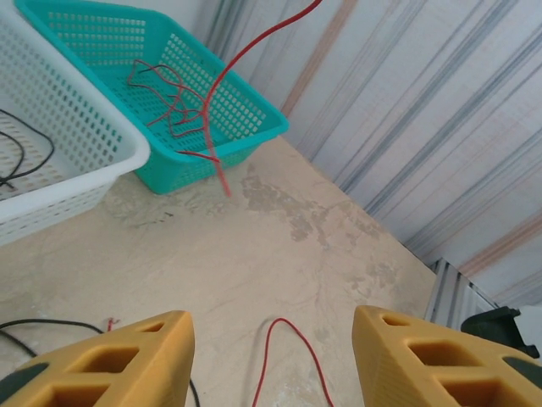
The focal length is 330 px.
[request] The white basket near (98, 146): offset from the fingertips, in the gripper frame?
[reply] Left by 0.199 m; down by 0.037 m; forward by 0.298 m
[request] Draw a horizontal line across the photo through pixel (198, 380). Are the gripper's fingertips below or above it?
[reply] Above
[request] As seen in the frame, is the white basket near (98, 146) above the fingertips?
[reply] Yep
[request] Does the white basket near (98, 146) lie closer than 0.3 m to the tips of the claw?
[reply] Nope
